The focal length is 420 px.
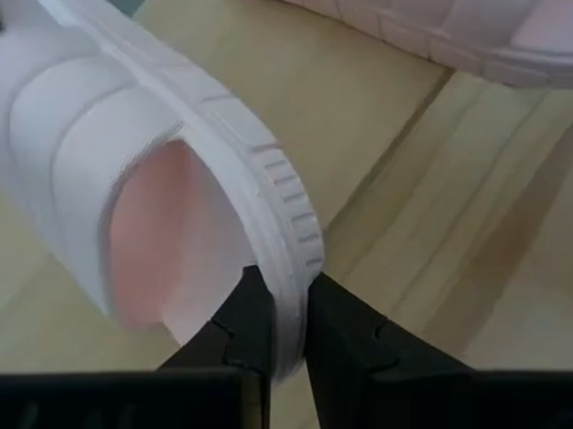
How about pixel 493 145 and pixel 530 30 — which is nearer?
pixel 530 30

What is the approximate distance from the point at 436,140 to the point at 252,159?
0.913 feet

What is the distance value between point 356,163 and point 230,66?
0.313 feet

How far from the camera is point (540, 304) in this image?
0.29 m

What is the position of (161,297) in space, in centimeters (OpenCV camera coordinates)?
(-4.6, 3.0, 14.9)

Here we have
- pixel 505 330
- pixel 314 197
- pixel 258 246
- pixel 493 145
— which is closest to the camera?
pixel 258 246

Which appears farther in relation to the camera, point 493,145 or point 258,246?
point 493,145

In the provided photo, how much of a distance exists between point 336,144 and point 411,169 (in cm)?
15.9

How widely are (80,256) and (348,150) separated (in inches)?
5.01

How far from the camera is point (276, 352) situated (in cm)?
8.8

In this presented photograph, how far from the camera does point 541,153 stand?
1.048 ft

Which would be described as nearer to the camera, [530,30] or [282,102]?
[530,30]

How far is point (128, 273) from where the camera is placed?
14.1 cm

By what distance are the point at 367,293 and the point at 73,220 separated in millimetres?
246

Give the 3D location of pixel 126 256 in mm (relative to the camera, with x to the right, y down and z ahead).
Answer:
(-55, 14, 140)

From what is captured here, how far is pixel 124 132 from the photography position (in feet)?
0.32

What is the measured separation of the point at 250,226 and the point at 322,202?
100 mm

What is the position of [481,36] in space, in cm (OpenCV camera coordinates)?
(7.3, -6.7, 16.5)

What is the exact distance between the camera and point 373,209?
0.34m

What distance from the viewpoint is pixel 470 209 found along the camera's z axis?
1.043 ft

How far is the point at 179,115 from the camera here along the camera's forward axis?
0.10 metres

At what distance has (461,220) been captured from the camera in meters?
0.32

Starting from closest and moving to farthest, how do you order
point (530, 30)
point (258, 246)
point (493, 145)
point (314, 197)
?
point (258, 246) < point (530, 30) < point (314, 197) < point (493, 145)
